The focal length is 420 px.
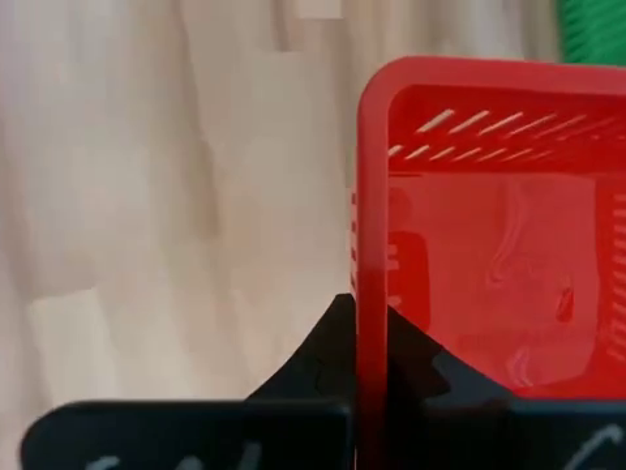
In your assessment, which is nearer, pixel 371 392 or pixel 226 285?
pixel 371 392

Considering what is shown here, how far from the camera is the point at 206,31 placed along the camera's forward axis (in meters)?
0.321

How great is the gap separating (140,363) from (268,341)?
94 mm

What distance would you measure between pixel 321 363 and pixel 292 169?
286 millimetres

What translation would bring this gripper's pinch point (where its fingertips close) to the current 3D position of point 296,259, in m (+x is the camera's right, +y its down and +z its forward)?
(-0.027, 0.000, 0.237)

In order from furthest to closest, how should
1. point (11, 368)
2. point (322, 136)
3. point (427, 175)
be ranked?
point (322, 136)
point (11, 368)
point (427, 175)

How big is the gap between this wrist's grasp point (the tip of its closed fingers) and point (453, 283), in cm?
8.6

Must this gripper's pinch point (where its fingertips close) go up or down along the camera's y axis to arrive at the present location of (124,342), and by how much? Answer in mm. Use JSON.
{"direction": "down", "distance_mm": 57}

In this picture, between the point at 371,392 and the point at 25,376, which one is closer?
the point at 371,392

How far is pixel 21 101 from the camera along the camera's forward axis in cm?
28.1

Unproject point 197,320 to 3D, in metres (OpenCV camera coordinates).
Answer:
(-0.086, 0.064, 0.319)

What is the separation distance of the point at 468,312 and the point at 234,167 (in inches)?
8.36

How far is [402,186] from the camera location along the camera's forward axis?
17.7 cm

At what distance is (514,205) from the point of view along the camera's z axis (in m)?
0.182

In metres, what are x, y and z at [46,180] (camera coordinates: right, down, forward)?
(-0.177, -0.036, 0.286)

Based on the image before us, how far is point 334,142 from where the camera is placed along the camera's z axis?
35.7 cm

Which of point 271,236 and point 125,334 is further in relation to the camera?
point 271,236

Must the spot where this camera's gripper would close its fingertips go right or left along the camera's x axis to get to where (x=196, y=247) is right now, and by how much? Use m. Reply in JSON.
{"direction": "left", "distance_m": 0.100}

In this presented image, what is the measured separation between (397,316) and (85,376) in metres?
0.278

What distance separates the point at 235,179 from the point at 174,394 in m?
0.166

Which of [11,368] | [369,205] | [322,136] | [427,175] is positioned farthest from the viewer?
[322,136]

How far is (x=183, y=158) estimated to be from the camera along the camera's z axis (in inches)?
12.43

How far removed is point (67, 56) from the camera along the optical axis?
29.0cm

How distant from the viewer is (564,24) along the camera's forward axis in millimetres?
440

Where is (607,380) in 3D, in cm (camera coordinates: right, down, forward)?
(13.5, 6.7, 18.9)

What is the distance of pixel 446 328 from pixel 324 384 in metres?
0.133

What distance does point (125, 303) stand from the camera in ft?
0.994
